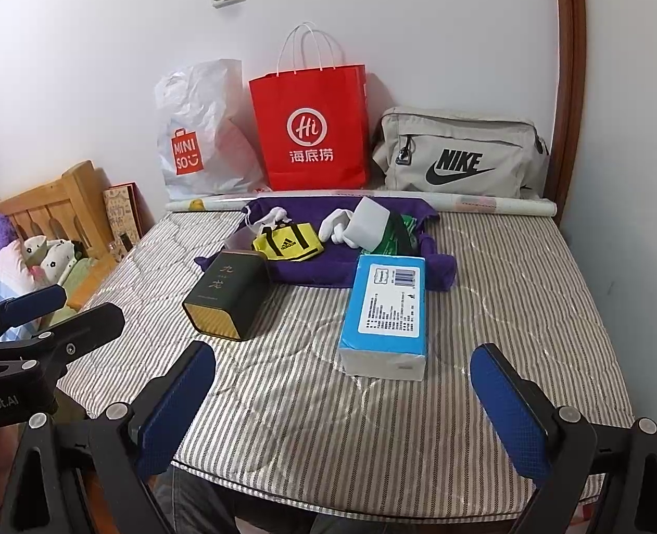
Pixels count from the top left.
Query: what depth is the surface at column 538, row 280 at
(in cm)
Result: 43.0
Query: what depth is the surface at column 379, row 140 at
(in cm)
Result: 68.4
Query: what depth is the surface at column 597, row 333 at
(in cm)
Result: 33.2
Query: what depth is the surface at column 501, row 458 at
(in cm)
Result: 24.9
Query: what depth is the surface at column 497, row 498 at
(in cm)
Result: 21.7
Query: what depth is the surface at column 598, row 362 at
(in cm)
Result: 29.7
